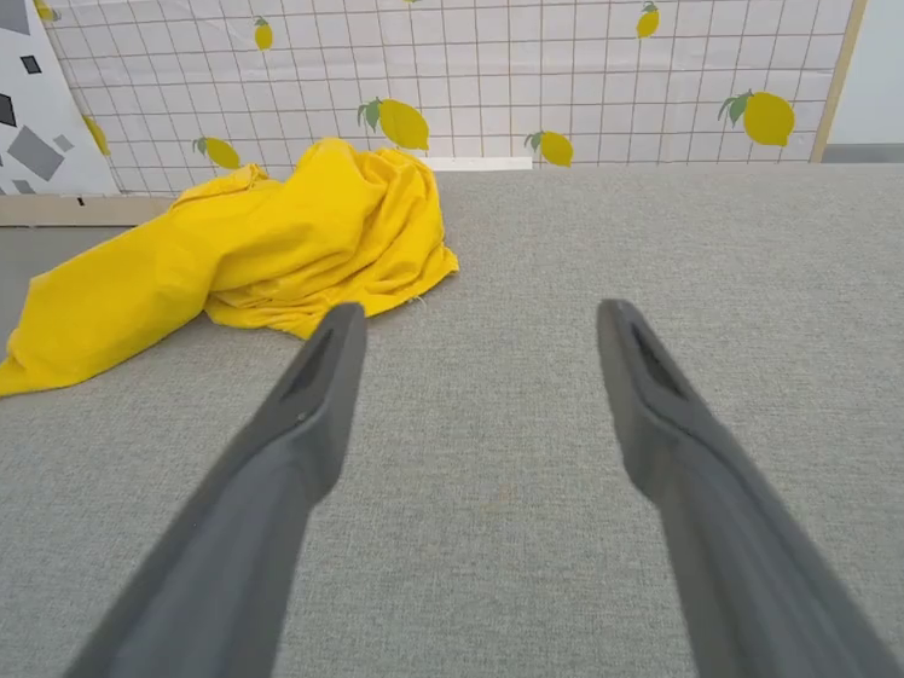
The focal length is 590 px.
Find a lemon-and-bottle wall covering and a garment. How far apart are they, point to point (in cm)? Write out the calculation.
Lemon-and-bottle wall covering: at (575, 17), depth ≈ 85.3 cm
Garment: at (270, 249), depth ≈ 30.8 cm
Offset in the image plane ≈ 45.3 cm
Depth offset = 85.3 - 30.8 = 54.5 cm
Total distance = √(offset in the image plane² + depth offset²) = √(45.3² + 54.5²) = 70.9 cm
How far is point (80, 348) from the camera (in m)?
0.319
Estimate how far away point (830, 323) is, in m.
0.294
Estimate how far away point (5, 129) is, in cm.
104.6
